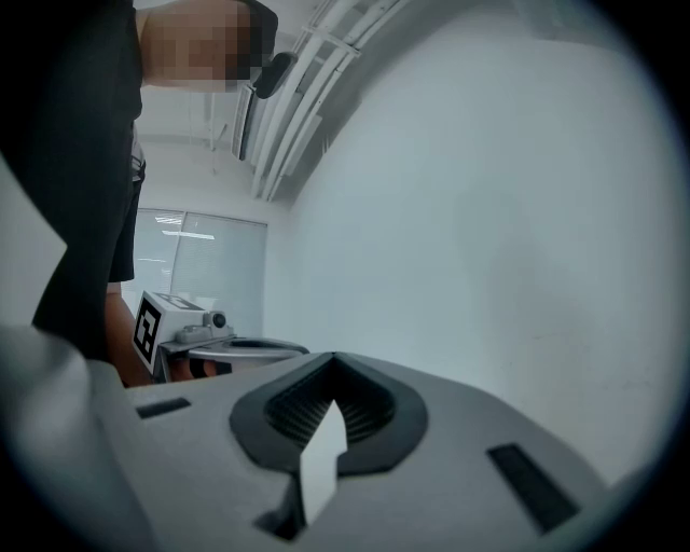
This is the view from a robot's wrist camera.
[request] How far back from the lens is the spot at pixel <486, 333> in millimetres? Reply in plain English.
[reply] Close to 345 millimeters.
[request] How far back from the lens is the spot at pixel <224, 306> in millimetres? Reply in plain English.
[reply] Close to 1605 millimeters.
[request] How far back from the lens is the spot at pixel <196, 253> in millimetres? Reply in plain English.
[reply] Close to 1501 millimeters.
